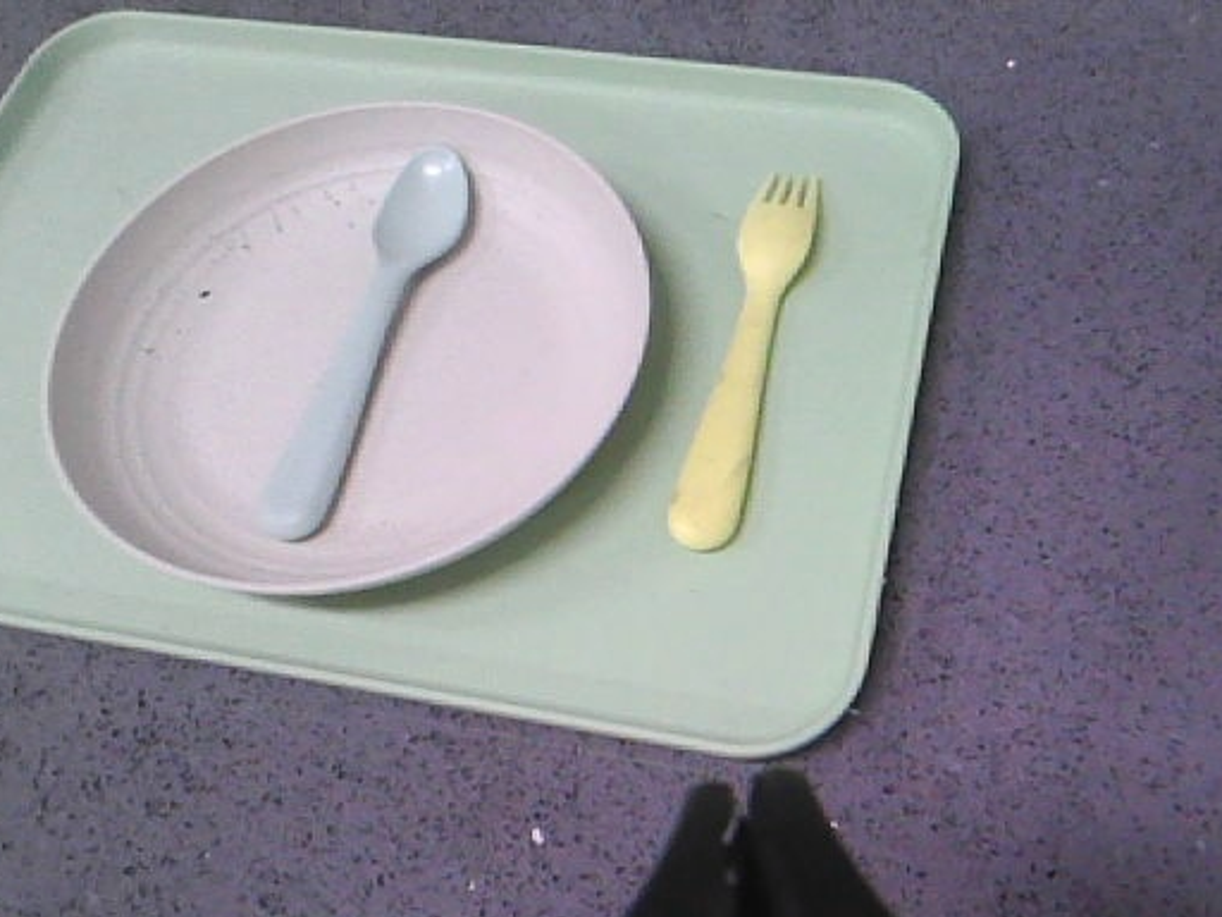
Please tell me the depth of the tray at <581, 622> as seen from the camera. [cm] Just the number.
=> 35.9
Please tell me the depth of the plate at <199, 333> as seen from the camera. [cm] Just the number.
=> 41.7
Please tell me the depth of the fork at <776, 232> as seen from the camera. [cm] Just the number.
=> 41.5
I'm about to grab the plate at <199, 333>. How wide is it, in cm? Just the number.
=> 19.6
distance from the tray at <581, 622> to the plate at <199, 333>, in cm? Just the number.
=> 18.2
